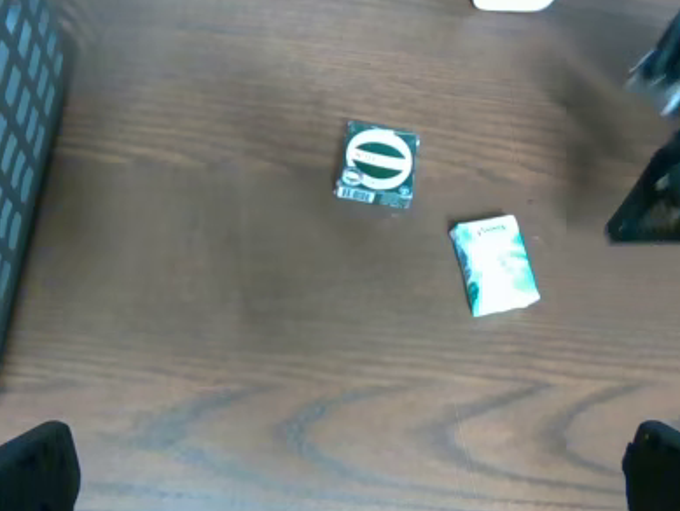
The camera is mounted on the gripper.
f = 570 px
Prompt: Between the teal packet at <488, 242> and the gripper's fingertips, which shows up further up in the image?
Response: the teal packet at <488, 242>

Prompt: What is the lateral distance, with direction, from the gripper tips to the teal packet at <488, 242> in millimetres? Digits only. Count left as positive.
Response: -117

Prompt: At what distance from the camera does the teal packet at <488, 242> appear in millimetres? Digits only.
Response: 472

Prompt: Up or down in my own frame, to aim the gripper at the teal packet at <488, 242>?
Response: down

